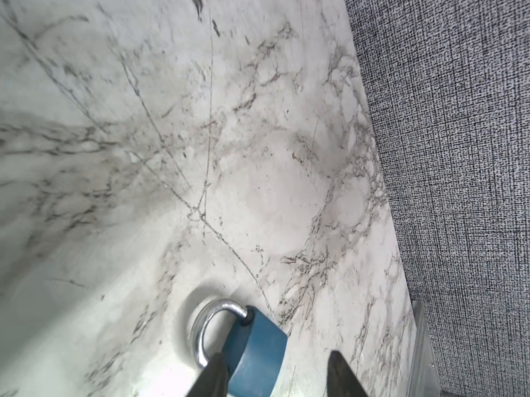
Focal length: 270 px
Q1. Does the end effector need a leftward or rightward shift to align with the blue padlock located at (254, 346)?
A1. Left

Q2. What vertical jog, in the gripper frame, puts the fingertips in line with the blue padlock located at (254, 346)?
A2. 4.9 cm down

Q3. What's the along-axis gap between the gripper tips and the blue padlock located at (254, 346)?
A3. 4.8 cm

